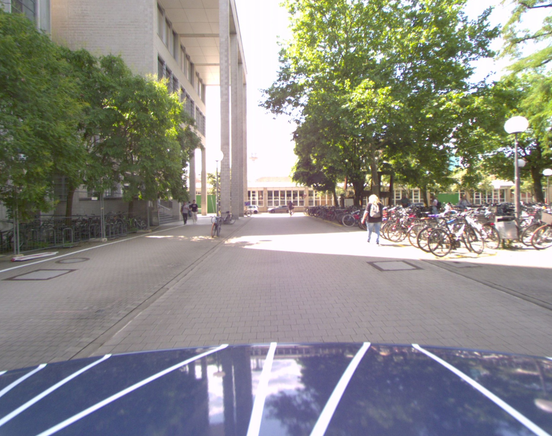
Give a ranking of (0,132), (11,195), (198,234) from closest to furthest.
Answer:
(0,132) < (11,195) < (198,234)

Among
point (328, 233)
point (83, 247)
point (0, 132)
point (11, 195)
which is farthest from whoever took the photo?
point (328, 233)

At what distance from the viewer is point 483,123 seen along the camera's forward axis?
1331 cm

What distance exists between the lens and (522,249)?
758 centimetres

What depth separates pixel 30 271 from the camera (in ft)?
22.5

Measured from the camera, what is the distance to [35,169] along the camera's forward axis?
23.2 feet

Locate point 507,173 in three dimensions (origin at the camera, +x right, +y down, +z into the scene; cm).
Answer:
(2964, -572, 3547)

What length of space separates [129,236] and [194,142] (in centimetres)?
644

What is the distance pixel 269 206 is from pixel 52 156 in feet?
146

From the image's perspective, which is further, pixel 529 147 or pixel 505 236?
pixel 529 147

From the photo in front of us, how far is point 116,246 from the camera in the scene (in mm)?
10777

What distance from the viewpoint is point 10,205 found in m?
7.29

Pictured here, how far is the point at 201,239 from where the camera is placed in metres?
12.5

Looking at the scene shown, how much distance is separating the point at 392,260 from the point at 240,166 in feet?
82.8

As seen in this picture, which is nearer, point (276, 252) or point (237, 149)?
point (276, 252)

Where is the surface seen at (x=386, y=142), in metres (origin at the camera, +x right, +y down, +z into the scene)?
(8.65, -5.93, 21.55)

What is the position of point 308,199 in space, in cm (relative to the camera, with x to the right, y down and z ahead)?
(593, -340, 5148)

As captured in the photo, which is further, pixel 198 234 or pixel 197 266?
pixel 198 234

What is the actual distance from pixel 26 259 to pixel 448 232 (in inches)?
503

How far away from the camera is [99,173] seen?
415 inches

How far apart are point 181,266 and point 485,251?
330 inches

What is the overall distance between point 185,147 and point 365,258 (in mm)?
12145

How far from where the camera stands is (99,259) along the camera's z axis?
27.0 feet
